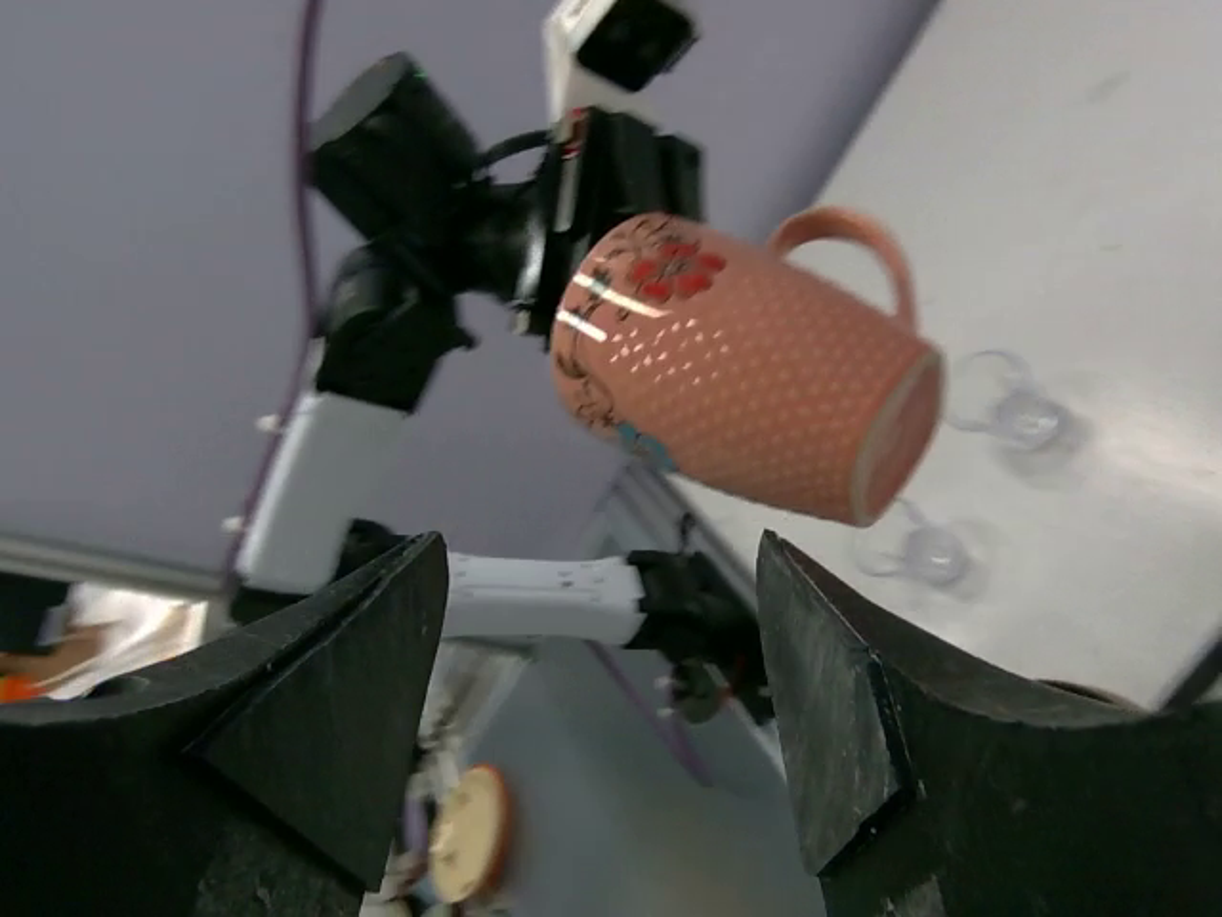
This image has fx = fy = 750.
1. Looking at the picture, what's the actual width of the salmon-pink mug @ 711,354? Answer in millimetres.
118 millimetres
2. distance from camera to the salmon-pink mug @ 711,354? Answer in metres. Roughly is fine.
0.21 metres
